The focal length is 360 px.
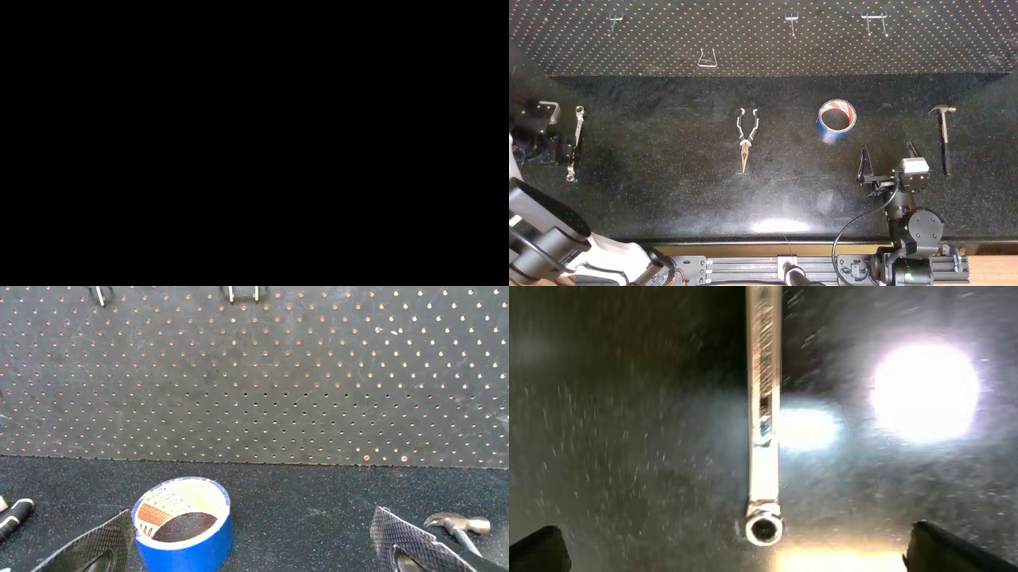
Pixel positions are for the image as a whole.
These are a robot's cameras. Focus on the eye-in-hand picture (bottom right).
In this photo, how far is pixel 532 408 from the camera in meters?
0.158

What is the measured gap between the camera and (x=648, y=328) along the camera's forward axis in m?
0.144

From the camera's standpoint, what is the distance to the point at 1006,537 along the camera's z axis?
18.1 centimetres

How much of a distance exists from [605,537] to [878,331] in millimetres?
168

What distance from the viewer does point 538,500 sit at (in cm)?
17.7

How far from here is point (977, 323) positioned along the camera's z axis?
0.144 meters

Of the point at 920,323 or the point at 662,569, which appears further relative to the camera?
the point at 662,569

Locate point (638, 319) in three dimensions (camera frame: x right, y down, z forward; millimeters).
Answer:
(-52, -46, 142)

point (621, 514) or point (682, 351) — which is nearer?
point (682, 351)

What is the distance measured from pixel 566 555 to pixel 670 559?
10.0 cm

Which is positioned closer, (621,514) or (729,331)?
(729,331)

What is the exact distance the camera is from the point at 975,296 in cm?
14.0

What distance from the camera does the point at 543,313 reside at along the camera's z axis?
14.1cm

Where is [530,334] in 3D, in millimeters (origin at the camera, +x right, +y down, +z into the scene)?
(-103, -42, 145)

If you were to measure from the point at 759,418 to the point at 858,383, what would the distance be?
0.145 ft

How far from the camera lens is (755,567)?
0.624 ft

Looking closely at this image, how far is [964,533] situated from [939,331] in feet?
0.326
